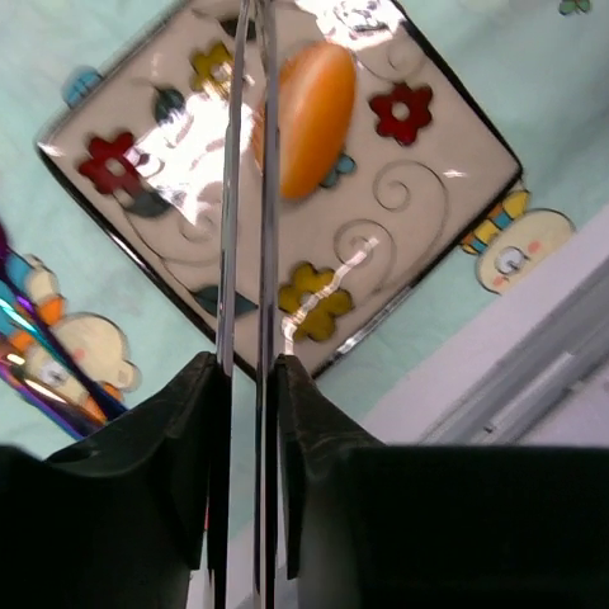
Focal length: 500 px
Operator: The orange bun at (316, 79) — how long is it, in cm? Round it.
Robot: 7
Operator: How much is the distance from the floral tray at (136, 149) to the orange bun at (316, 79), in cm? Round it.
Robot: 11
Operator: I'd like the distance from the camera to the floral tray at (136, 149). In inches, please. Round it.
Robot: 11
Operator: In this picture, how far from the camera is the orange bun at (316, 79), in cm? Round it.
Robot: 25
